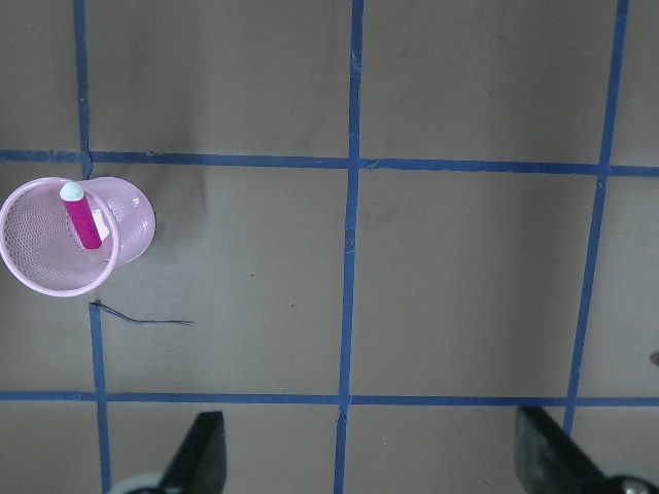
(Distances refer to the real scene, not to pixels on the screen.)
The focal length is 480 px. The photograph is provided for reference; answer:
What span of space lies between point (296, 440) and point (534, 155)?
1.239ft

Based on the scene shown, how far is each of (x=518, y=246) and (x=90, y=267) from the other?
1.315 feet

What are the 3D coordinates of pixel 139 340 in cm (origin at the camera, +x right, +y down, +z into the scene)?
(-19.7, 9.7, 47.7)

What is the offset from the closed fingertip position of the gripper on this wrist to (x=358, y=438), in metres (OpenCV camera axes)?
(0.014, 0.148, 0.346)

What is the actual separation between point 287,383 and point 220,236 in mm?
167

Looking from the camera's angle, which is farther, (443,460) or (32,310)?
(443,460)

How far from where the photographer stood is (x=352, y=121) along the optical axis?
445mm

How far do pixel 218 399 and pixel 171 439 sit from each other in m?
0.068

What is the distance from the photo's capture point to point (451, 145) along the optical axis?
452mm

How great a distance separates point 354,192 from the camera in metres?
0.457

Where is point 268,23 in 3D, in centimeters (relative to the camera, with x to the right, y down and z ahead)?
(-6.0, -19.8, 42.6)

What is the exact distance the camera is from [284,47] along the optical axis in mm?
430

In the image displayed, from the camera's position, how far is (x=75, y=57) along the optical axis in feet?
1.397

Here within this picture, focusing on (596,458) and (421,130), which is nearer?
(421,130)

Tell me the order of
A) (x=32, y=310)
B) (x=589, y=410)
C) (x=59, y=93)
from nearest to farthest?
(x=59, y=93) < (x=32, y=310) < (x=589, y=410)

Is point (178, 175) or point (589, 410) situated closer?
point (178, 175)

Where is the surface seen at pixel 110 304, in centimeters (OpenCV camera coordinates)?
(-22.2, 6.0, 47.0)

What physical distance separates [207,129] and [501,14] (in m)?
0.289

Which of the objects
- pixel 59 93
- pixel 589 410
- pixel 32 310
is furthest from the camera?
pixel 589 410

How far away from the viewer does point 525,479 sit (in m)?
0.138

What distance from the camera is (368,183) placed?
0.456 meters

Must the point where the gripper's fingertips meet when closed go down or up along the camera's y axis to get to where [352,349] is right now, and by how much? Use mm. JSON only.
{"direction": "down", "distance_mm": 48}

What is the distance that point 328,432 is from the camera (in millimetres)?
503

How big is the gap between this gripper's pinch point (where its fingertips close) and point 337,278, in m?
0.314

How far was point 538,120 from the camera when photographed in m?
0.450

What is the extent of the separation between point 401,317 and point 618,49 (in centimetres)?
32.5

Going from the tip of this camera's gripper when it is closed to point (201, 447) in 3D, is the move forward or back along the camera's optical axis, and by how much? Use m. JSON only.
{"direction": "back", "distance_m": 0.037}
